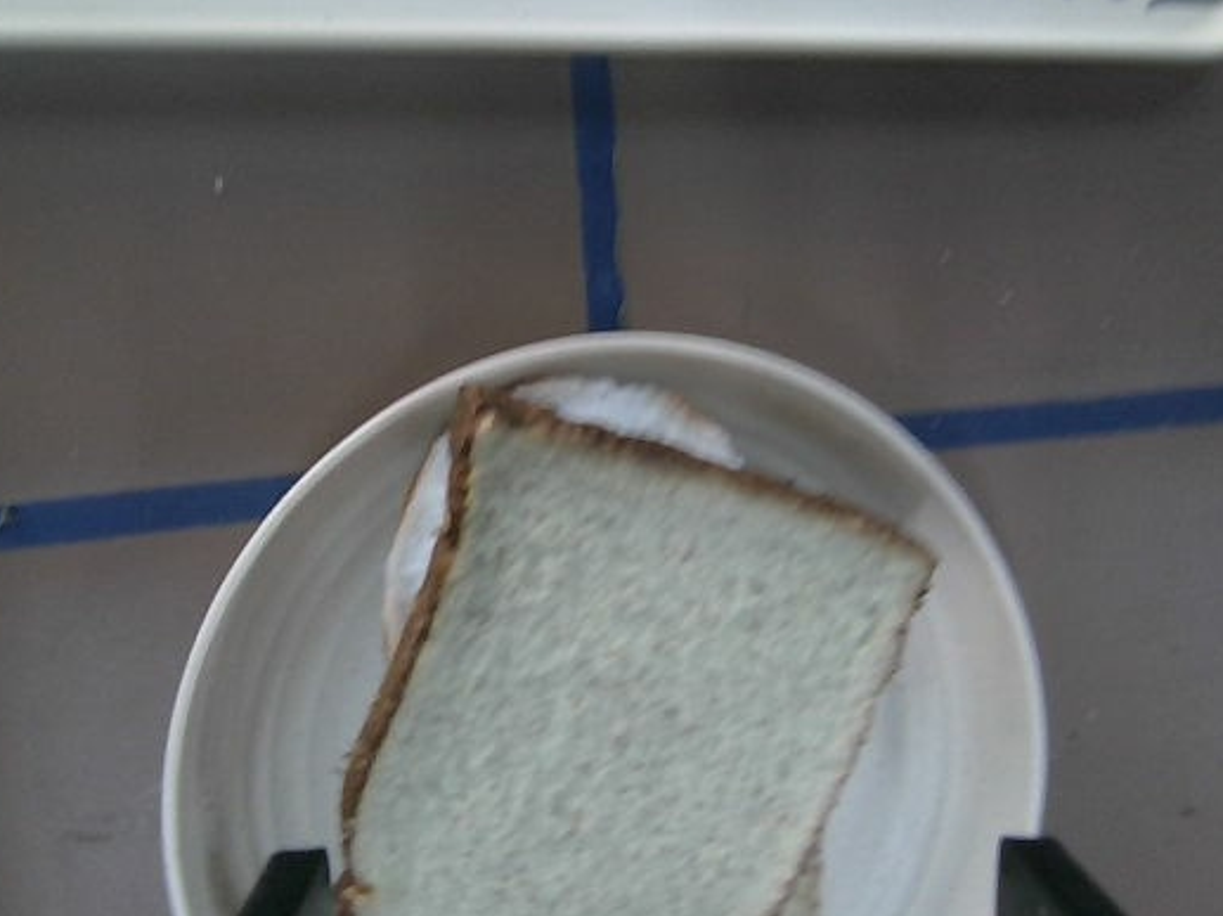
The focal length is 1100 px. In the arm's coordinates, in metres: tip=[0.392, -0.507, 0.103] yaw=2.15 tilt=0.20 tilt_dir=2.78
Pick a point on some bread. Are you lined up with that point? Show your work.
Bread: at (587, 801)
Going straight down, the gripper lands at: (585, 758)
Error right in the image ≈ 0.001 m
Error up in the image ≈ -0.009 m
Image right, in the arm's axes = (cos(yaw), sin(yaw)) = (cos(2.15), sin(2.15)) = (-0.547, 0.837)
Image up, in the arm's axes = (-sin(yaw), cos(yaw)) = (-0.837, -0.547)
Move = error right × image right + error up × image up = 0.001 × (-0.547, 0.837) + (-0.009) × (-0.837, -0.547) = (0.007, 0.006) m
Target = tip + move = (0.392, -0.507) + (0.007, 0.006) = (0.399, -0.501) m
Length of the move = √(0.007² + 0.006²) = 0.009 m
Lined up (within 0.02 m)? 0.009 < 0.02, so yes
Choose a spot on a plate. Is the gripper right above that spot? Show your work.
Plate: at (289, 661)
Going straight down, the gripper lands at: (585, 758)
Error right in the image ≈ -0.060 m
Error up in the image ≈ 0.019 m
Image right, in the arm's axes = (cos(yaw), sin(yaw)) = (cos(2.15), sin(2.15)) = (-0.547, 0.837)
Image up, in the arm's axes = (-sin(yaw), cos(yaw)) = (-0.837, -0.547)
Move = error right × image right + error up × image up = -0.060 × (-0.547, 0.837) + 0.019 × (-0.837, -0.547) = (0.017, -0.061) m
Target = tip + move = (0.392, -0.507) + (0.017, -0.061) = (0.409, -0.568) m
Length of the move = √(0.017² + (-0.061)²) = 0.063 m
Lined up (within 0.02 m)? 0.063 ≥ 0.02, so no
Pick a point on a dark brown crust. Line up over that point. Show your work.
Dark brown crust: at (483, 405)
Going straight down, the gripper lands at: (585, 758)
Error right in the image ≈ -0.020 m
Error up in the image ≈ 0.070 m
Image right, in the arm's axes = (cos(yaw), sin(yaw)) = (cos(2.15), sin(2.15)) = (-0.547, 0.837)
Image up, in the arm's axes = (-sin(yaw), cos(yaw)) = (-0.837, -0.547)
Move = error right × image right + error up × image up = -0.020 × (-0.547, 0.837) + 0.070 × (-0.837, -0.547) = (-0.048, -0.055) m
Target = tip + move = (0.392, -0.507) + (-0.048, -0.055) = (0.344, -0.562) m
Length of the move = √((-0.048)² + (-0.055)²) = 0.073 m
Lined up already (within 0.02 m)? 0.073 ≥ 0.02, so no
